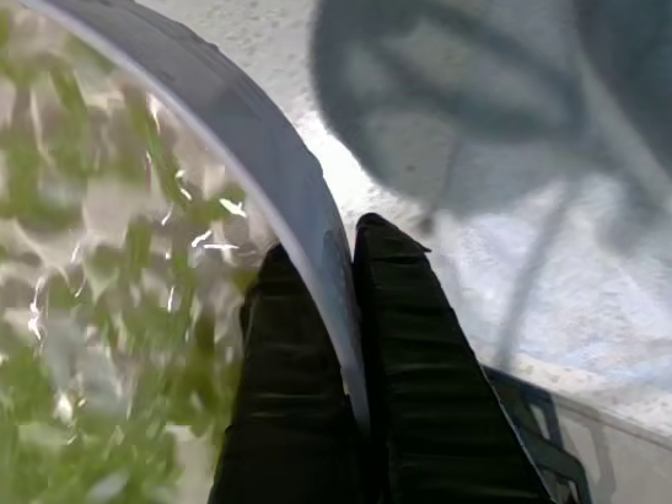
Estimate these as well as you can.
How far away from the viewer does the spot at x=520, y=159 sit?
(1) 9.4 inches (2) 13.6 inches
2
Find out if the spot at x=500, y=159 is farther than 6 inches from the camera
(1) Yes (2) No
1
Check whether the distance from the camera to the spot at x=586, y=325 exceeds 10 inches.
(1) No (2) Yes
2
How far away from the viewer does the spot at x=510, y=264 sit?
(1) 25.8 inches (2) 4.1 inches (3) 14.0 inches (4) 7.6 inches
3
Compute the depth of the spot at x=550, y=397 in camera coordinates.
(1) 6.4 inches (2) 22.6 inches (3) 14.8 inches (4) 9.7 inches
3
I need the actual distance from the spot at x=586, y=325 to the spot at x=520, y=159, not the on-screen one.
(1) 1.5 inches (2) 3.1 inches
2
